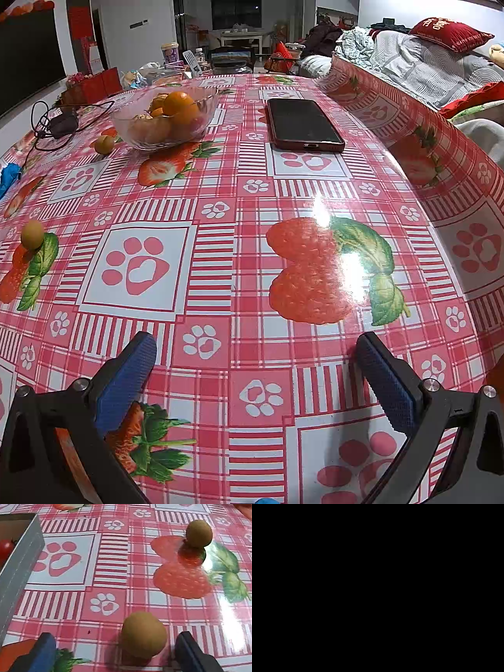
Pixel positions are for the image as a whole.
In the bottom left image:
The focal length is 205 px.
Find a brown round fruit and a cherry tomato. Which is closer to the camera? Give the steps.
Brown round fruit: at (143, 634), depth ≈ 10.1 cm
Cherry tomato: at (2, 551), depth ≈ 15.6 cm
Compare the depths: 10.1 < 15.6
Answer: brown round fruit
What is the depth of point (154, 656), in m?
0.116
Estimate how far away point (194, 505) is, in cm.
23.3
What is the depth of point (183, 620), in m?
0.132
